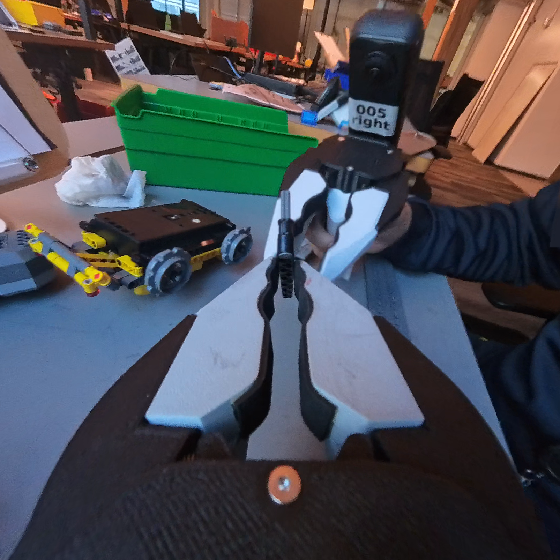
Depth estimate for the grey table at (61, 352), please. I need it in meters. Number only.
0.201

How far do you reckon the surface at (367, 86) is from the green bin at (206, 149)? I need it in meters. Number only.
0.276

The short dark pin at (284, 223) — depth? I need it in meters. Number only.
0.132

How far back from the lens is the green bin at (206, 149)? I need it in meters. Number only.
0.418

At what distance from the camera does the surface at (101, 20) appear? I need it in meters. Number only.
4.192

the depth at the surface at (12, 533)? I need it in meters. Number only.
0.127

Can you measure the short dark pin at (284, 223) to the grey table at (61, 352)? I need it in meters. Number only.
0.187

